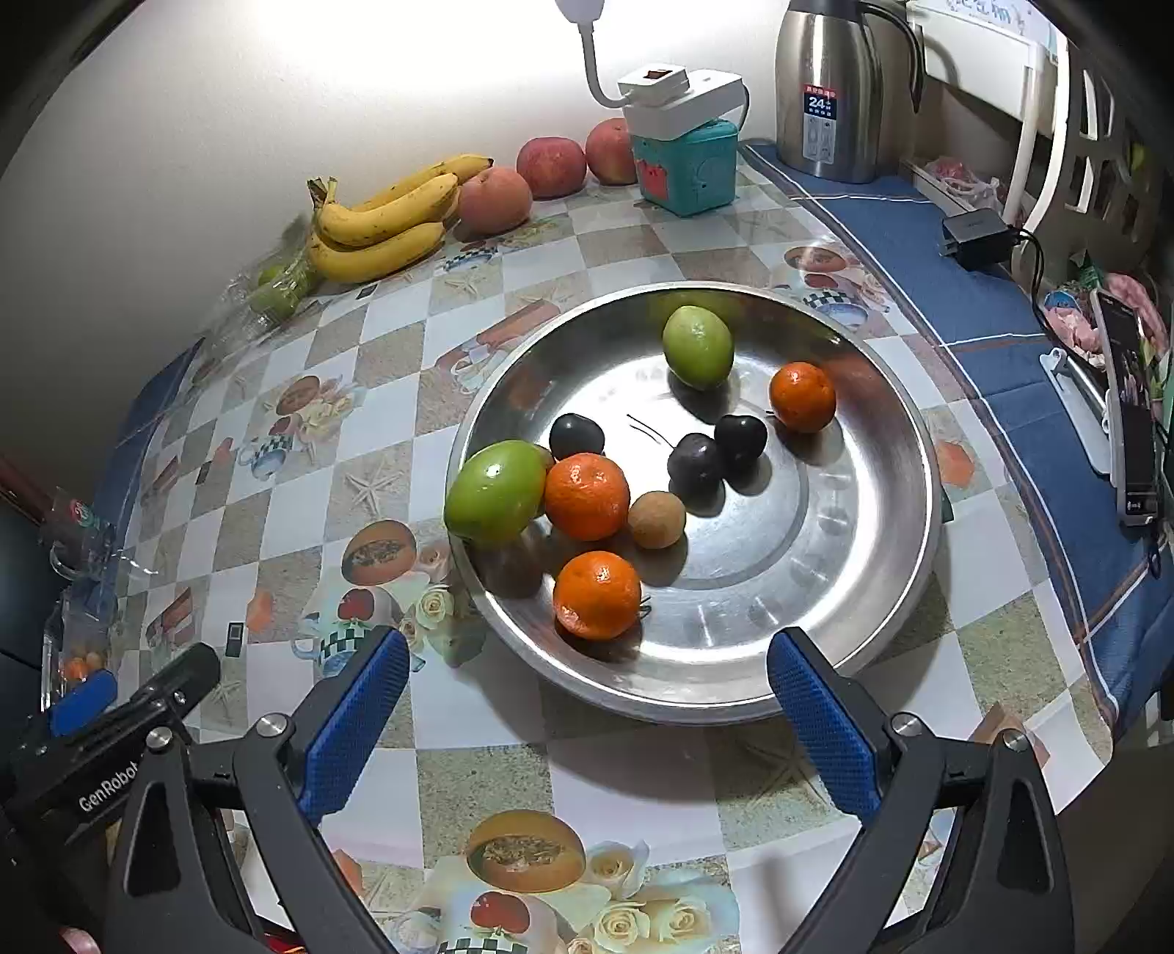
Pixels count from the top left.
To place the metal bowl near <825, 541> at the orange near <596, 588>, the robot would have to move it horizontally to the left in the image.
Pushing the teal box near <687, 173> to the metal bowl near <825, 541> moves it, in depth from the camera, closer
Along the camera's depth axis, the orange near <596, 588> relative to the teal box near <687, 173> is closer.
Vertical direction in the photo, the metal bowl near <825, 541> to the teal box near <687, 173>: up.
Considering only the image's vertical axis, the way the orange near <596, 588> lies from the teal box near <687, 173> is down.
